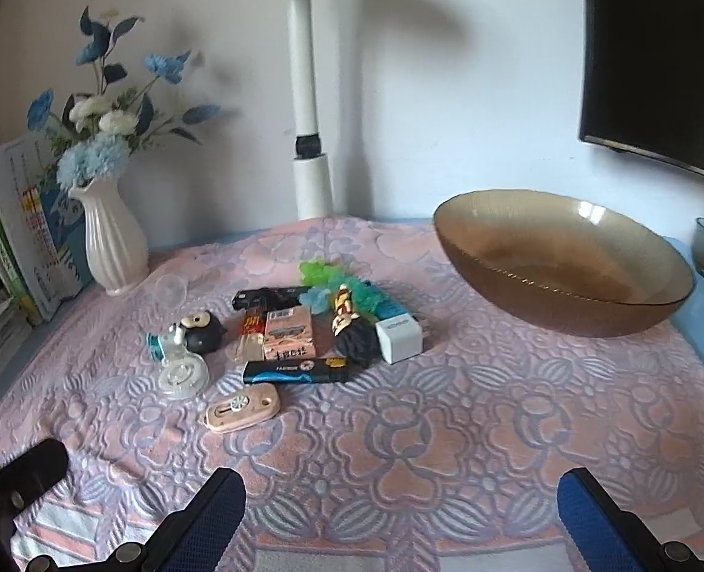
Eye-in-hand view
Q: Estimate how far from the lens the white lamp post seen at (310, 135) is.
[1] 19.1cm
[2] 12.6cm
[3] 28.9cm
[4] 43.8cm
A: 4
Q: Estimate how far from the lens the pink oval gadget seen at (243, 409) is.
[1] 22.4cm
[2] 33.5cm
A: 1
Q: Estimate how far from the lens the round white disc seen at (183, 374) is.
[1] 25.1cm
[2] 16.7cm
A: 1
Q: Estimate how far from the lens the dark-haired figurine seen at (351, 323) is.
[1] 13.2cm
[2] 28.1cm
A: 2
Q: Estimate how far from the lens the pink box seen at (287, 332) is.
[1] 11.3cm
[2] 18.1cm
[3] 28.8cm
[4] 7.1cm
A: 3
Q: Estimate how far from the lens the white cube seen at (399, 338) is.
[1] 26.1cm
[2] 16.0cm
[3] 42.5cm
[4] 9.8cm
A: 1
